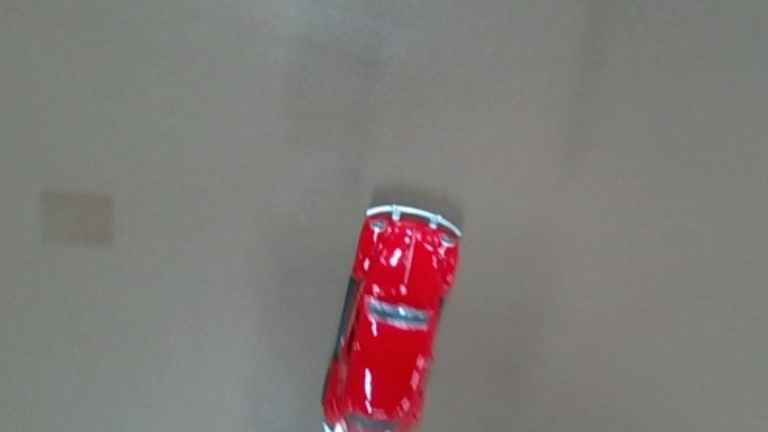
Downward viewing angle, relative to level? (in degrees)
82
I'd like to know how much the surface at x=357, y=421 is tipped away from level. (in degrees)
35
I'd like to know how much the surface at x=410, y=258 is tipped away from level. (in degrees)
13
